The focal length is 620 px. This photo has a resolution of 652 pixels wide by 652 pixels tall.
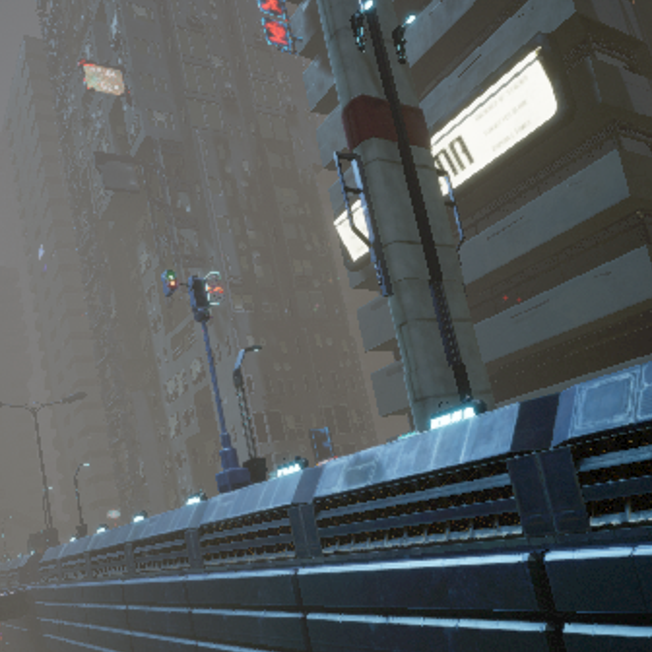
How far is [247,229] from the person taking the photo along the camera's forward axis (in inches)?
1953

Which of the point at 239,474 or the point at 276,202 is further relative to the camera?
the point at 276,202

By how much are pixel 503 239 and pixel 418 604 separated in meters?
15.8

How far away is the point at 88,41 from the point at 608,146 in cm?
4939

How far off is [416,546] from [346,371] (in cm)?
3922

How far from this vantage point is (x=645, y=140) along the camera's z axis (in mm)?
22792

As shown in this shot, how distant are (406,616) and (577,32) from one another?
19576 mm

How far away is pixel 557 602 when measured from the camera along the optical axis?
8073 millimetres

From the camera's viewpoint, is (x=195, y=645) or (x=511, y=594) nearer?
(x=511, y=594)

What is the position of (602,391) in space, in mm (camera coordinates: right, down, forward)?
(3648, 946, 8819)

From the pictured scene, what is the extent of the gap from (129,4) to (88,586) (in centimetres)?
4408

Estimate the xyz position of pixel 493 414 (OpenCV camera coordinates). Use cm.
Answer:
(264, 148, 1025)

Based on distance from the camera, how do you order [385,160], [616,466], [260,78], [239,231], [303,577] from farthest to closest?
1. [260,78]
2. [239,231]
3. [385,160]
4. [303,577]
5. [616,466]

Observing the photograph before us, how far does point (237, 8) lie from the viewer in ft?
180

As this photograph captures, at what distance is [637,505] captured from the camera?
805 cm

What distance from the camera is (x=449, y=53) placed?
26797 mm

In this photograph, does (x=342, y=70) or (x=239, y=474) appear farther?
(x=239, y=474)

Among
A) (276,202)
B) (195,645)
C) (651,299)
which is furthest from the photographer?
(276,202)

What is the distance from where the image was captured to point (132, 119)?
4888 centimetres

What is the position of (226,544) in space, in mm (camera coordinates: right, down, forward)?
(-2712, 5936, 15957)

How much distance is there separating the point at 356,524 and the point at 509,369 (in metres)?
14.1

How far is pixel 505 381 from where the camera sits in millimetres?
24422

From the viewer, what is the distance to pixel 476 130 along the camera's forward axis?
2356cm
